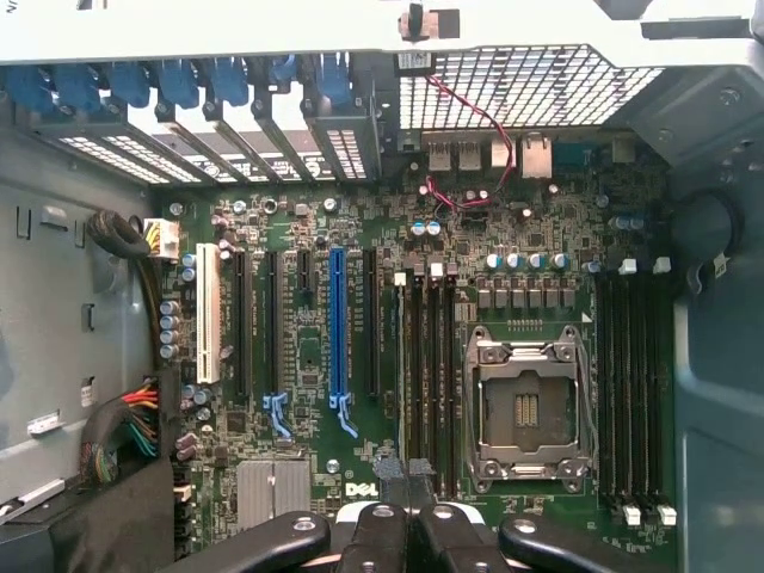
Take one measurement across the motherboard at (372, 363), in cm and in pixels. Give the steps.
True size ≈ 31.4 cm
Edges: (177, 367), (671, 359)
Size in the image = sqrt((671 - 177)^2 + (367 - 359)^2) = 494 px
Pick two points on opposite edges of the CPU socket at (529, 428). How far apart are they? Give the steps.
True size ≈ 8.5 cm
Edges: (529, 342), (529, 479)
Size in the image = 479 - 342 = 137 px
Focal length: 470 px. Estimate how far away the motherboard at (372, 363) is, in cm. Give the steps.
Depth = focal length * true size / size in the image = 470 * 31.4 / 494 = 29.9 cm
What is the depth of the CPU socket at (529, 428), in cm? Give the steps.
Depth = focal length * true size / size in the image = 470 * 8.5 / 137 = 29.2 cm
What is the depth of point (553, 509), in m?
0.294
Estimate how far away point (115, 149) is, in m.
0.230
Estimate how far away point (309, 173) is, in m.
0.283
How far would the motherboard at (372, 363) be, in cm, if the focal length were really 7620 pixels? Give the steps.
Depth = focal length * true size / size in the image = 7620 * 31.4 / 494 = 484.3 cm
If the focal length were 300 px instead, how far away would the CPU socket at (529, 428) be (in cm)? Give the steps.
Depth = focal length * true size / size in the image = 300 * 8.5 / 137 = 18.6 cm
